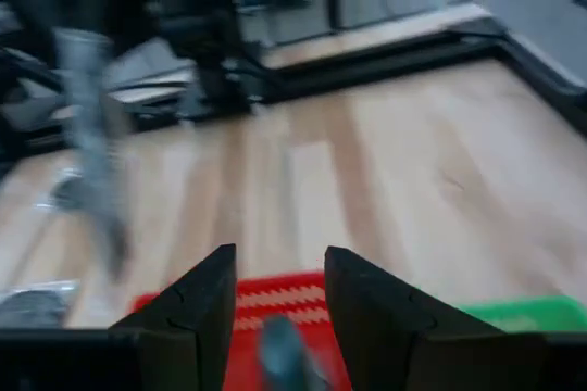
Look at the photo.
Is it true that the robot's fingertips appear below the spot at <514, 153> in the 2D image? Yes.
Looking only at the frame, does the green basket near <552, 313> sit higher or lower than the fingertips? Lower.
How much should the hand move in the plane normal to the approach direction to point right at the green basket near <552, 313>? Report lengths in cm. Right 15.2 cm, down 6.8 cm.
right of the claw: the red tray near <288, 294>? Yes.
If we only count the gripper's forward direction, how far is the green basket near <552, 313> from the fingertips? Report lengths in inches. 2.2 in.
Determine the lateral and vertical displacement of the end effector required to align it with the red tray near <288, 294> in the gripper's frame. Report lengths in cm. Right 1.8 cm, down 9.4 cm.
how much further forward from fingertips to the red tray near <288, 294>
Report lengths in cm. 10.9 cm.
